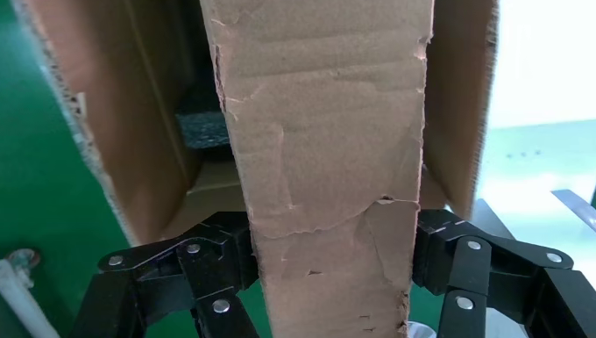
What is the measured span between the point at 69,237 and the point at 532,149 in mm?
1554

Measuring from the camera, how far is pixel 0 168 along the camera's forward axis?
1.28m

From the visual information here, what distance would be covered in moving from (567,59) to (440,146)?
260mm

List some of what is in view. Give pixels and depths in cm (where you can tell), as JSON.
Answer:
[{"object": "small cardboard box", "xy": [329, 170]}, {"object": "large cardboard box", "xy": [150, 134], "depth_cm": 39.1}]

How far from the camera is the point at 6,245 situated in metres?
1.44

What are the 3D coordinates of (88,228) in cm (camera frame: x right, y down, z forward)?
(-78.1, 22.3, 141.7)

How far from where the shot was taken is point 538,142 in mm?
904

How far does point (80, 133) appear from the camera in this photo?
0.876 ft

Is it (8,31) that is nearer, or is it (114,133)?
(114,133)

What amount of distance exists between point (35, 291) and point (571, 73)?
6.257 feet

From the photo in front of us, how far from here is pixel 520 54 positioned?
0.48 meters

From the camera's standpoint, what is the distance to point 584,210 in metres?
0.89

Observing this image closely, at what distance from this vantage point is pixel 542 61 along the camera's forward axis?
19.11 inches

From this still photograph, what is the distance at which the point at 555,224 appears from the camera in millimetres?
870

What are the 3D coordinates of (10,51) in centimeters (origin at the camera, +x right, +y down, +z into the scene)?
(-81.0, -33.0, 108.8)

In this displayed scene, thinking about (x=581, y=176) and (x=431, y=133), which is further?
(x=581, y=176)

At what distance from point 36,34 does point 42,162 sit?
1.25 metres
